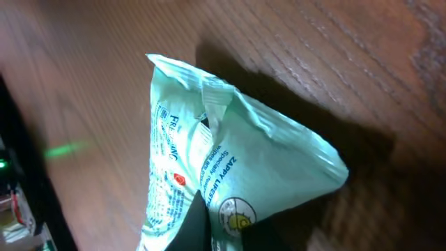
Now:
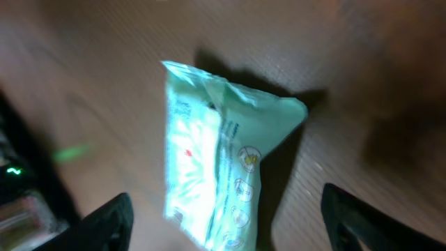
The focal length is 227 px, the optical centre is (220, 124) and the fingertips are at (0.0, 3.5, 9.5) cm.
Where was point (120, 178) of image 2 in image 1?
[104, 189]
